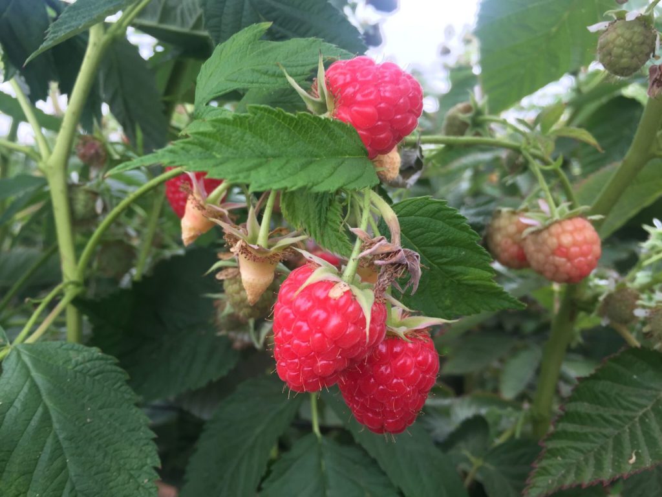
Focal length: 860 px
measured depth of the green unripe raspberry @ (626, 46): 8.6 inches.
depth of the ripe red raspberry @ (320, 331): 7.1 inches.
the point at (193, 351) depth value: 11.5 inches.
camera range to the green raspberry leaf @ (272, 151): 7.1 inches.
